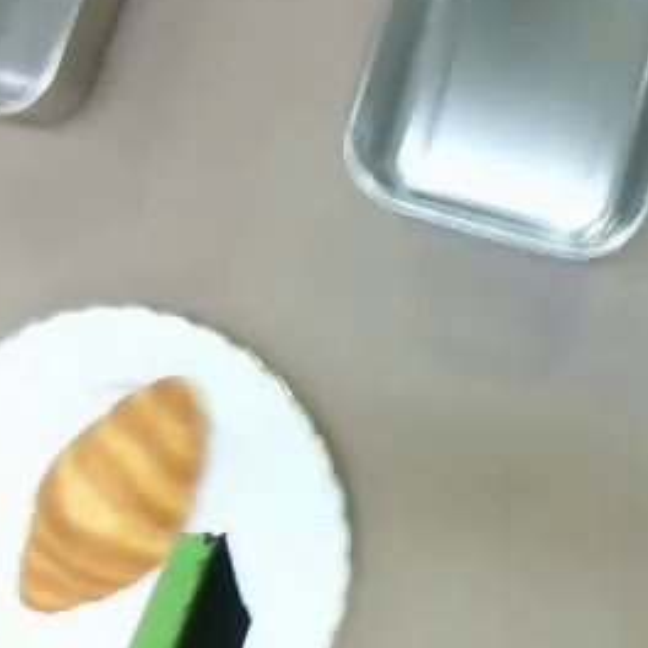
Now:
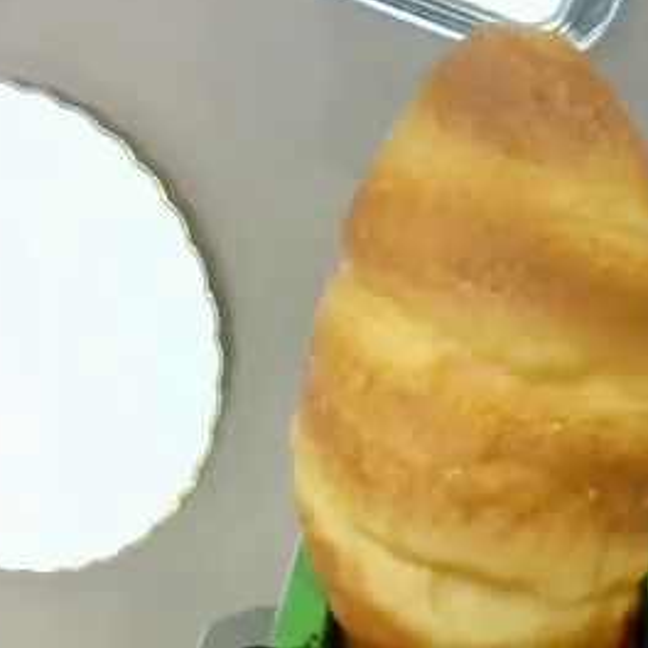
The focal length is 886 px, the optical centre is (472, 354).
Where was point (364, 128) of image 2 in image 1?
[453, 330]
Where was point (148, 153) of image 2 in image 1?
[275, 363]
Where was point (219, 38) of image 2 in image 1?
[323, 262]
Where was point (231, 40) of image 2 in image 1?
[334, 264]
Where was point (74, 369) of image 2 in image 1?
hidden
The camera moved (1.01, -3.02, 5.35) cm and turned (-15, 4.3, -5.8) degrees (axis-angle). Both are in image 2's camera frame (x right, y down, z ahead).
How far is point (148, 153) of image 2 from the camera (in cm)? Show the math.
Same point in image 1: (275, 363)
Lens distortion: too large to triangulate
Estimated depth: about 33.5 cm
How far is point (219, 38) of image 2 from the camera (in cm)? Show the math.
Same point in image 1: (323, 262)
Lens distortion: too large to triangulate
Estimated depth: about 32.2 cm
